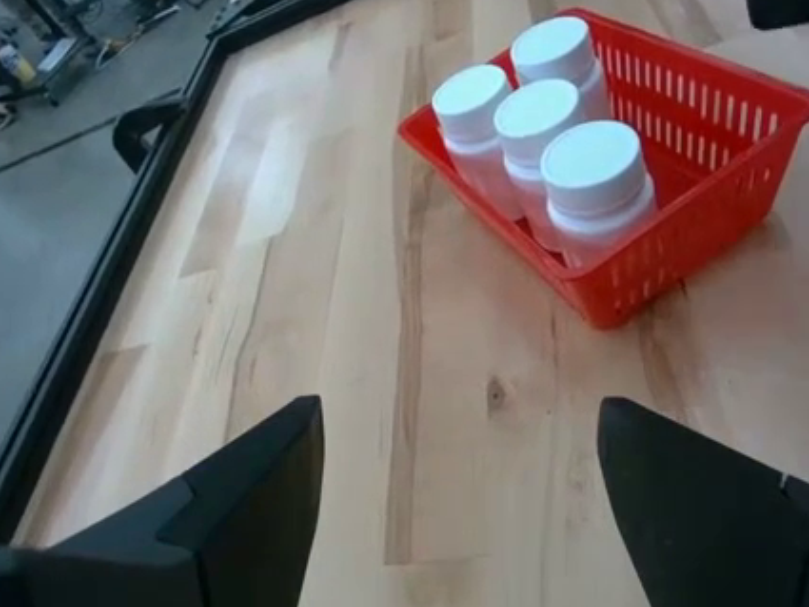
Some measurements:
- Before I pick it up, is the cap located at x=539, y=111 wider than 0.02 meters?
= yes
